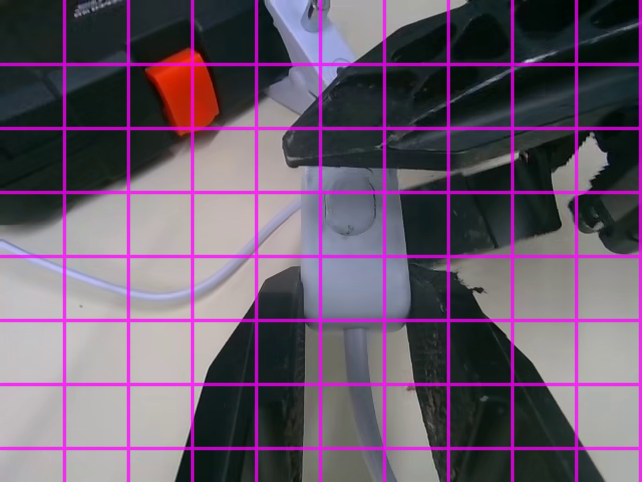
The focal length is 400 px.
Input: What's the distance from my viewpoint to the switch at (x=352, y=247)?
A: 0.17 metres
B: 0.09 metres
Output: B
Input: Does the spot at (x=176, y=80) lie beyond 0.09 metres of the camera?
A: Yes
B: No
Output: A
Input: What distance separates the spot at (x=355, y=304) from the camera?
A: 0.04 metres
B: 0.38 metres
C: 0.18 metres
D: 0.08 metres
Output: D
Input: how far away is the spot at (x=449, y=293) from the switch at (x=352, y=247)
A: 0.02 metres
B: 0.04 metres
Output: A
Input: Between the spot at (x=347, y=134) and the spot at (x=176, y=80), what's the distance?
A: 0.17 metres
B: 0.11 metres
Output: A
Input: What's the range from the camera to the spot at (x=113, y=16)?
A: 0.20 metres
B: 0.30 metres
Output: A
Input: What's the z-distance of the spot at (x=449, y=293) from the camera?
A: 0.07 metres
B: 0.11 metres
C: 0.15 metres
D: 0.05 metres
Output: A
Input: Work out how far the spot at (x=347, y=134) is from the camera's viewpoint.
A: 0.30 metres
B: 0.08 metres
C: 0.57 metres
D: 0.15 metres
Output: B
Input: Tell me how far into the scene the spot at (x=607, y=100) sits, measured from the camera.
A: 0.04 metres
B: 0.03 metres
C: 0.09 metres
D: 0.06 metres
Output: D
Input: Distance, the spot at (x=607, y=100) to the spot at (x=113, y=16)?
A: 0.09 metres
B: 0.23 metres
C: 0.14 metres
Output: B
